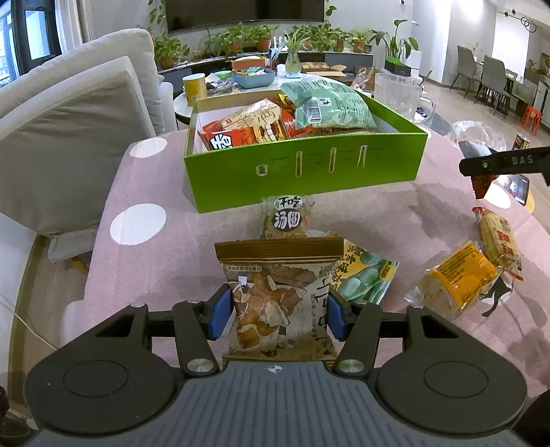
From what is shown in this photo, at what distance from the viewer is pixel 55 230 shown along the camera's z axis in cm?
64.7

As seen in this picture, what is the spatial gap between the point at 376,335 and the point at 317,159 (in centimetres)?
21.0

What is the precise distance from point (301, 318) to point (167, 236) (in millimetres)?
176

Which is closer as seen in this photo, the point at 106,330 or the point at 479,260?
the point at 106,330

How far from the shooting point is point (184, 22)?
1.684 metres

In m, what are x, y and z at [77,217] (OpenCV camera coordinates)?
(-0.625, -0.041, 0.639)

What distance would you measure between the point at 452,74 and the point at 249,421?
197.42 inches

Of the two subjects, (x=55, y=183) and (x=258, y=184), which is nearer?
(x=258, y=184)

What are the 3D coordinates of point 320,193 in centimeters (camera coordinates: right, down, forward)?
(5.2, -4.1, 28.6)

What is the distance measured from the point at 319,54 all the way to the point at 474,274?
108.36 inches

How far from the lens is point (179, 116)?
2.723ft

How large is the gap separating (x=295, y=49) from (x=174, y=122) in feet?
2.577

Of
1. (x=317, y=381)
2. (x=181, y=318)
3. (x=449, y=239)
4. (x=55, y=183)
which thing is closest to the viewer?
(x=317, y=381)

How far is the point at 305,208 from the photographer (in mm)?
233

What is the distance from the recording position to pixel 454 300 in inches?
5.69

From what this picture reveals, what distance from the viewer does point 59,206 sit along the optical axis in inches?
21.58

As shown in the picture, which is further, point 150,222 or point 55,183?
point 55,183

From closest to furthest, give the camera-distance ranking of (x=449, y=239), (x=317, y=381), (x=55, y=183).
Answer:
1. (x=317, y=381)
2. (x=449, y=239)
3. (x=55, y=183)

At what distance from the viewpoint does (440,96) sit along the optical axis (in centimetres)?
273.2

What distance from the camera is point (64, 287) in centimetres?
77.7

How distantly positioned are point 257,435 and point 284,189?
0.250 m

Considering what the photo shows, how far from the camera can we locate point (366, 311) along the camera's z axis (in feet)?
0.299

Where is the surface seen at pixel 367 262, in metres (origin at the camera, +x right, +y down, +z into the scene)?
(0.075, 0.026, 0.199)
